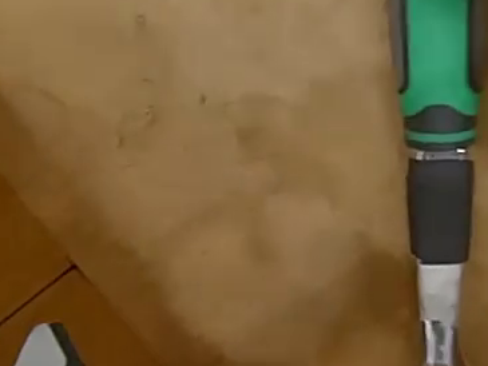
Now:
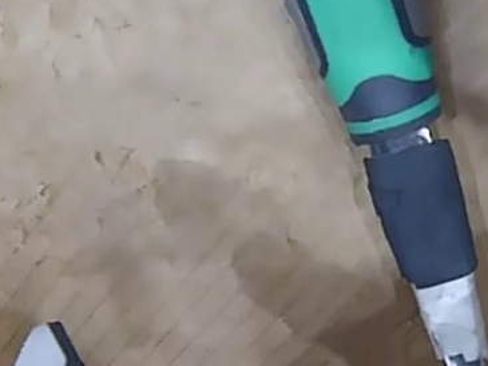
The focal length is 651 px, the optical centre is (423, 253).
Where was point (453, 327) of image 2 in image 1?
[439, 299]
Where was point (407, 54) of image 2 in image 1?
[466, 95]
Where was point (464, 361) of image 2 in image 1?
[439, 326]
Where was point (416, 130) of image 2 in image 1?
[455, 148]
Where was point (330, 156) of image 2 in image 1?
[382, 148]
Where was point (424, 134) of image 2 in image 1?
[459, 152]
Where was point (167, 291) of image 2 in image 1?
[219, 217]
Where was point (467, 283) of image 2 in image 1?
[458, 269]
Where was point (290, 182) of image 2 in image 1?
[344, 160]
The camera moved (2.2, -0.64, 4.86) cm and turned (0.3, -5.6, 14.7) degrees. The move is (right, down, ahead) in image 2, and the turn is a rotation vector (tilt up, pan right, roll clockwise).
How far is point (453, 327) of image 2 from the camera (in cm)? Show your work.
Match in image 1: (439, 299)
Lens distortion: small
Corrected for the turn = (439, 299) rotated by (-0.3, 5.6, -14.7) degrees = (514, 289)
Parallax in x = 514 − 453 = 61 px
Pixels from centre = 514 − 423 = 91 px
Depth = (focal length × move right − pixels from centre × move ahead) ÷ parallax = (651 × 2.2 − 91 × 4.86) ÷ 61 = (1432.2 − 442.26) ÷ 61 = 989.94 ÷ 61 = 16.2 cm
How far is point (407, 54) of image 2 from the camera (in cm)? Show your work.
Match in image 1: (466, 95)
Lens distortion: small
Corrected for the turn = (466, 95) rotated by (-0.3, 5.6, -14.7) degrees = (488, 83)
Parallax in x = 488 − 407 = 81 px
Pixels from centre = 488 − 423 = 65 px
Depth = (focal length × move right − pixels from centre × move ahead) ÷ parallax = (651 × 2.2 − 65 × 4.86) ÷ 81 = (1432.2 − 315.9) ÷ 81 = 1116.3 ÷ 81 = 13.8 cm
